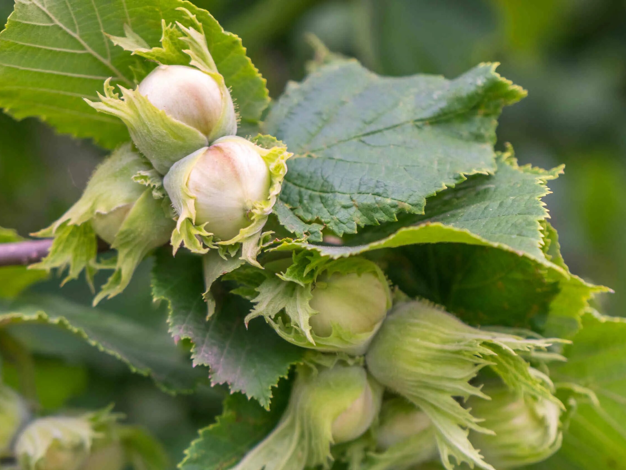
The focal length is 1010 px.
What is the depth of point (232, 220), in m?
0.197
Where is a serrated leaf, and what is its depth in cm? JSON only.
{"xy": [480, 254], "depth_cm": 22.5}
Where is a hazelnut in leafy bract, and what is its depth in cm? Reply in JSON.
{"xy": [448, 372], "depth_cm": 20.6}
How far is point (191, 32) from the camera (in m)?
0.205
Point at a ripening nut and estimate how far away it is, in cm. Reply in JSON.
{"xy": [311, 426], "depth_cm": 21.1}
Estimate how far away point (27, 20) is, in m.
0.208
